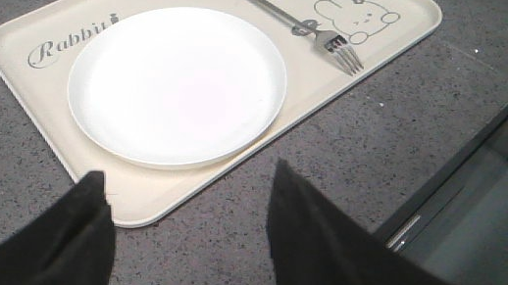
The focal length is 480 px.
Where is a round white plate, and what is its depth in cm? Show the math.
Location: (177, 86)
Endpoints: (68, 88), (285, 88)
Span in the image = 285 − 68 = 217 px
Actual span ≈ 18.0 cm
Depth = focal length × actual span / span in the image = 480 × 18.0 / 217 = 39.8 cm
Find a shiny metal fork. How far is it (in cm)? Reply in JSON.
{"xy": [328, 40], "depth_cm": 43.0}
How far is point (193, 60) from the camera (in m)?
0.434
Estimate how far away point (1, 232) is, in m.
0.334
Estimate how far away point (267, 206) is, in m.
0.336
